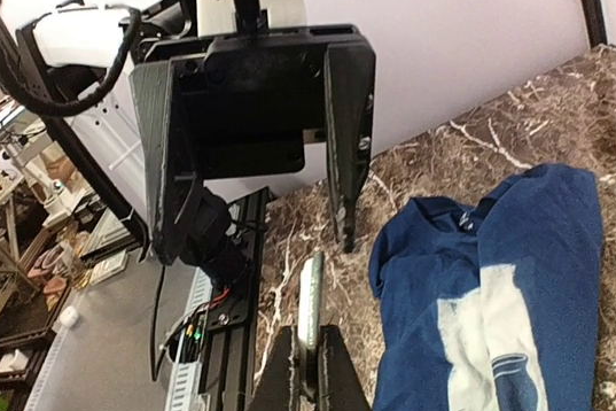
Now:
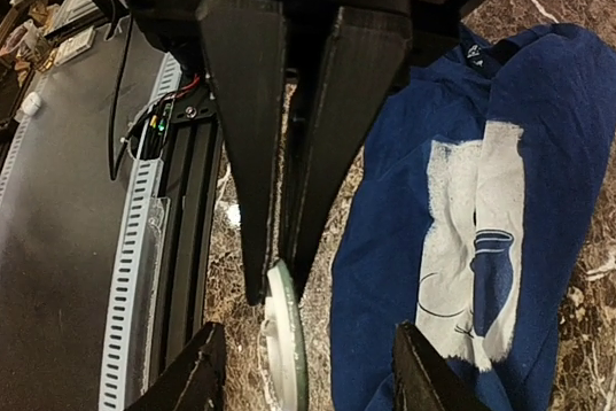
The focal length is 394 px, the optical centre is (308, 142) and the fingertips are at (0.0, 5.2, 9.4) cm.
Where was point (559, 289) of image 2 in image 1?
[586, 387]
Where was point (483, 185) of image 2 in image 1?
[489, 322]
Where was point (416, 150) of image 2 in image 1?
[426, 312]
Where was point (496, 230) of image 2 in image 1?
[508, 354]
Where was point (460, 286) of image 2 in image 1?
out of view
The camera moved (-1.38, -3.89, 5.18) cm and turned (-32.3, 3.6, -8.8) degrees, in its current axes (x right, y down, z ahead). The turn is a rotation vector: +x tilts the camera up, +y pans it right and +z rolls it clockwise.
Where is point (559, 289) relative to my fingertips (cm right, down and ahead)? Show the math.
Same point in image 1: (586, 387)
Lens distortion: too large to triangulate
Depth ≈ 23.6 cm
Right of the camera ≈ 18.5 cm
Down from the camera ≈ 10.9 cm
Offset = (right, down, depth) - fingertips = (18.5, 10.9, 23.6) - (0.0, 5.2, 9.4) = (18.5, 5.7, 14.2) cm
Would the fingertips close on that exact spot? no
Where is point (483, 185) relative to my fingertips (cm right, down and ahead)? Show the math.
Same point in image 1: (489, 322)
Lens distortion: too large to triangulate
Depth ≈ 27.5 cm
Right of the camera ≈ 13.2 cm
Down from the camera ≈ 3.2 cm
Offset = (right, down, depth) - fingertips = (13.2, 3.2, 27.5) - (0.0, 5.2, 9.4) = (13.2, -2.0, 18.1) cm
Would the fingertips close on that exact spot? no
